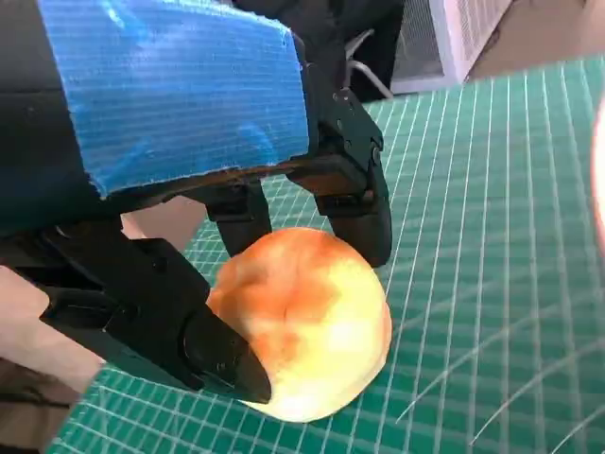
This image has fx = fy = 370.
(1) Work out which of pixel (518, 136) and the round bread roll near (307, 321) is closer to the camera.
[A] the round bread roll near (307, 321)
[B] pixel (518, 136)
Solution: A
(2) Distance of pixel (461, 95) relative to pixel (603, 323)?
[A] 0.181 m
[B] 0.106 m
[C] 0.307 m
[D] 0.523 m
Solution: A
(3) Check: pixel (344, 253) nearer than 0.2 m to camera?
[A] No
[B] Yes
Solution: B
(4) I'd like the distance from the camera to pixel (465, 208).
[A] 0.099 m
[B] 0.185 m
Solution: B
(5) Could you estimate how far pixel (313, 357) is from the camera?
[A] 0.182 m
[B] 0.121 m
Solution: B
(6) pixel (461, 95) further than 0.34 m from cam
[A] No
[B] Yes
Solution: A
